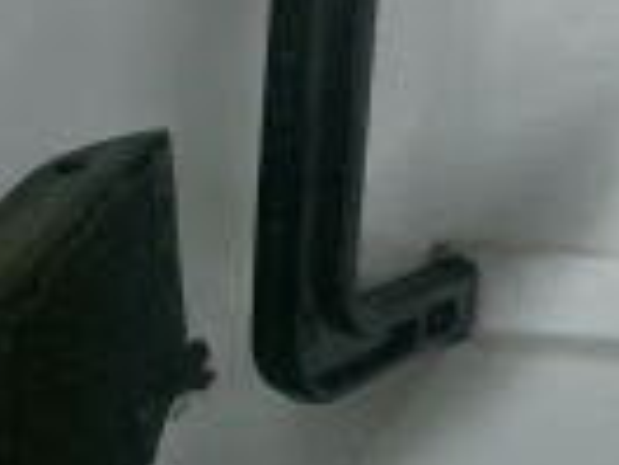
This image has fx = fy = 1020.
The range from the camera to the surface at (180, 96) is 6.1 inches.
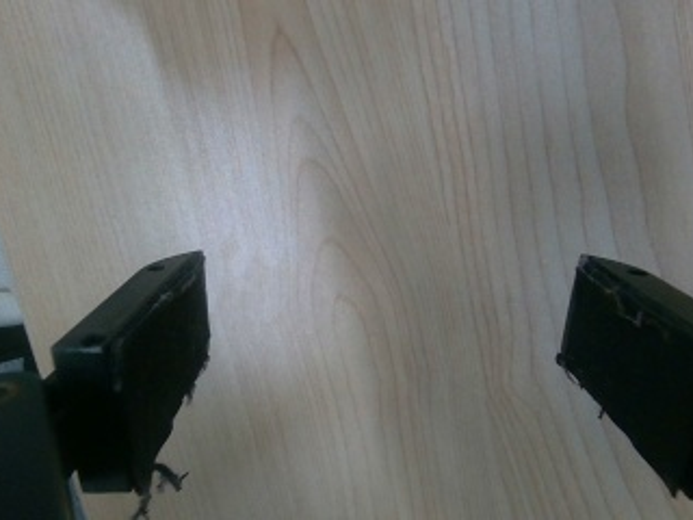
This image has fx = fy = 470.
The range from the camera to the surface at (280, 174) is 6.6 inches.
